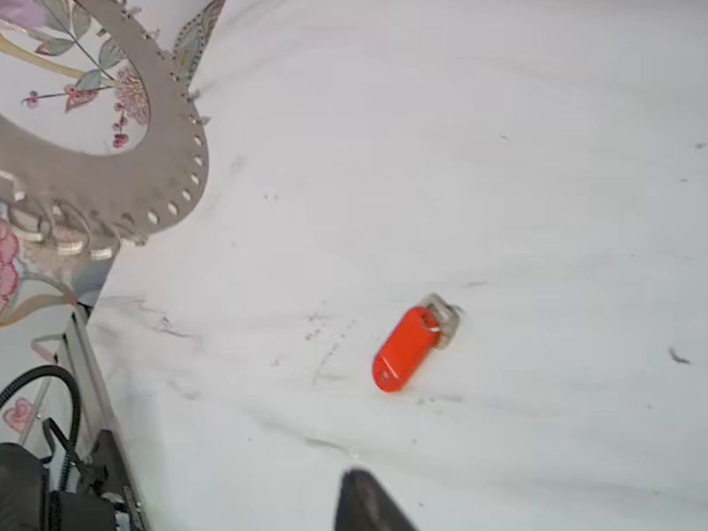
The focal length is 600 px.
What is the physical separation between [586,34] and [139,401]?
0.444 metres

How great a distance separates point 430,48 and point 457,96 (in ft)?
0.149

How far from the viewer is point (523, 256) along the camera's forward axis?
12.58 inches

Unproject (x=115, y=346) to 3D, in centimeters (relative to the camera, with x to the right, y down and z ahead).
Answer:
(-25.2, 8.4, 61.4)

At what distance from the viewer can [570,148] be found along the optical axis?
31.5 cm

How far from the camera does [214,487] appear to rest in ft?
1.437

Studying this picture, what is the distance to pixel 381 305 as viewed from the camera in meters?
0.372

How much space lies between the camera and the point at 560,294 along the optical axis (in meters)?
0.304

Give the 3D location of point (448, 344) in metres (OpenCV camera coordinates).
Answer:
(0.041, 0.034, 0.336)

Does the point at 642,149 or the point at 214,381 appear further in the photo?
the point at 214,381

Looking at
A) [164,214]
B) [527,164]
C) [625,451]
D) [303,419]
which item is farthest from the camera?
[303,419]

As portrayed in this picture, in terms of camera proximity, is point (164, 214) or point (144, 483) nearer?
point (164, 214)

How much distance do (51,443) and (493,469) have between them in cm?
39.2

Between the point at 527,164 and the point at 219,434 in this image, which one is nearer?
the point at 527,164

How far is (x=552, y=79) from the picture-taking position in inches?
13.00

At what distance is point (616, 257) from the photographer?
29.1 cm

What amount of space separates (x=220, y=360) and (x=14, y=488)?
17.5 cm

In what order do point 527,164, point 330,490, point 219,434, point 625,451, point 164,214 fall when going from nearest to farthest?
point 164,214 < point 625,451 < point 527,164 < point 330,490 < point 219,434

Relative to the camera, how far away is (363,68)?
43.4cm

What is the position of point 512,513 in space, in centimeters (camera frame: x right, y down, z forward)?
(5.8, 9.3, 29.7)

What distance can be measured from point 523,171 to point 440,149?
55mm

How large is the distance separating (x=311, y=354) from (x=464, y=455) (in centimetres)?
11.7

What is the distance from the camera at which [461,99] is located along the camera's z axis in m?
0.367
